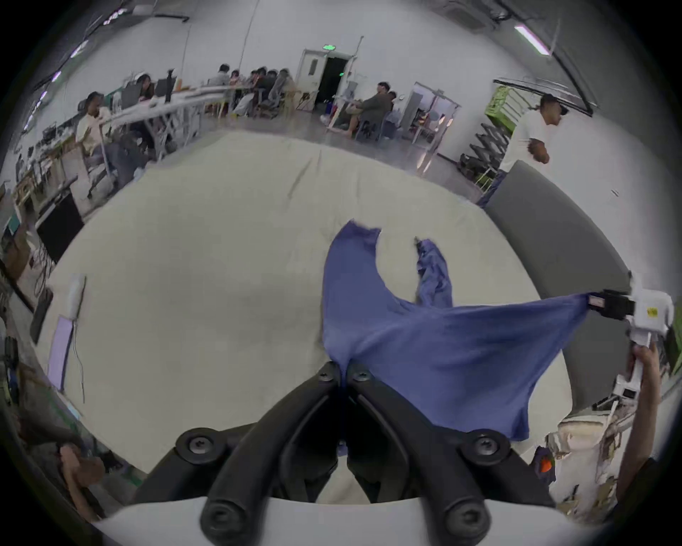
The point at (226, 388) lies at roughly 9.6 inches from the camera.
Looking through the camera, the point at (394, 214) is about 27.5 inches away.
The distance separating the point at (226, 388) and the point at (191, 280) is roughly 8.8 inches.
